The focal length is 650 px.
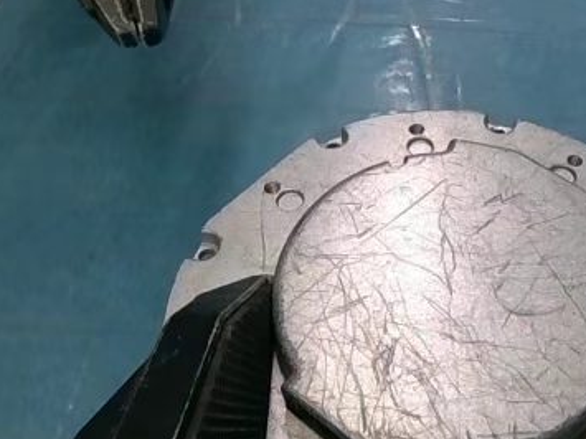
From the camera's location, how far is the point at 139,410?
0.228 feet

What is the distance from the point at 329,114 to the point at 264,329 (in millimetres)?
118

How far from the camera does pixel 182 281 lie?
0.362 ft

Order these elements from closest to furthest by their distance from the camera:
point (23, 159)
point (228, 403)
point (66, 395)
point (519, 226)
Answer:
point (228, 403), point (519, 226), point (66, 395), point (23, 159)

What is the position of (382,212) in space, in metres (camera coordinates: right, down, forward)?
(0.015, -0.001, 0.106)

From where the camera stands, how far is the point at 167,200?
7.38 inches

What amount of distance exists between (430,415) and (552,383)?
0.67 inches

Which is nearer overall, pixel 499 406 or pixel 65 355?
pixel 499 406

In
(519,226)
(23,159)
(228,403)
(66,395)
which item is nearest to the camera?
(228,403)

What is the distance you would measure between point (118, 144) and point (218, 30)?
58 millimetres

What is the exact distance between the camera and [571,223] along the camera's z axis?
0.10 m

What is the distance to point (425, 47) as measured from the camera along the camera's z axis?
0.22 meters

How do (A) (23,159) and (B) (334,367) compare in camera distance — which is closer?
(B) (334,367)

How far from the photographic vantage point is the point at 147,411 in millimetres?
69

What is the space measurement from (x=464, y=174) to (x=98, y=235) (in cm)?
11.0

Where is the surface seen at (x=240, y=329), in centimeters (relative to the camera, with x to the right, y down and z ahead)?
(-0.7, 1.4, 8.6)

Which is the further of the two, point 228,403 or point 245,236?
point 245,236

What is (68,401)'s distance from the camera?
15.5 cm

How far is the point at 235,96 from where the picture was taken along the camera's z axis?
0.21 meters

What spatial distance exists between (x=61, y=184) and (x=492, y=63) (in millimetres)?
137

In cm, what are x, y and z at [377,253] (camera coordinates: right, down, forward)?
(1.3, 0.5, 10.1)

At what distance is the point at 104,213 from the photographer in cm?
18.7

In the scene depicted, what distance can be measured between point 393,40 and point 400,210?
13.1 cm
